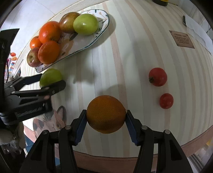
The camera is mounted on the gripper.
Operator: What's the camera's distance to the orange at (105, 114) (centimetres)? Don't use digits.
Robot: Nine centimetres.
Operator: What's the distance to the spot at (36, 94) from the camera position (centimetres)? Don't use digits.
Robot: Eight centimetres.
Operator: Distance from the spot at (71, 28) to the orange at (105, 114) (centimetres)? Don't use digits.
Robot: Twenty centimetres.
Operator: the depth at the spot at (85, 51) (centimetres)? Don't use digits.
Robot: Seventeen centimetres.
Operator: Could you figure out which of the spot at (71, 28) and the spot at (39, 71) is farther away?
Robot: The spot at (39, 71).
Operator: How far back from the lens is the spot at (49, 123) (centimetres)? Don't use digits.
Robot: Nineteen centimetres.
Operator: Tell me how far into the scene the spot at (74, 69) sits, measured from the camera. (Unit: centimetres) Don't use digits.
Robot: Seventeen centimetres.
